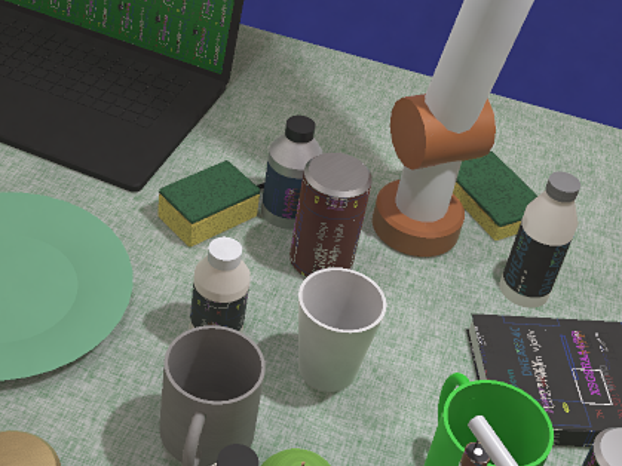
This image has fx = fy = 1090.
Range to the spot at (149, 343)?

39.8 inches

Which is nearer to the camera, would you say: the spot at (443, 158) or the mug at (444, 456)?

the mug at (444, 456)

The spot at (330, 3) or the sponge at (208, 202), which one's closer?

the sponge at (208, 202)

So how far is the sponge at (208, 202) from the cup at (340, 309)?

7.6 inches

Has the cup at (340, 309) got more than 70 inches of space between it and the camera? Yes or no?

no

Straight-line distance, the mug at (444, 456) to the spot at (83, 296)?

15.1 inches

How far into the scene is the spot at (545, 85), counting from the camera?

105.9 inches

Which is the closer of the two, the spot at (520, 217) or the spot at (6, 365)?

the spot at (6, 365)

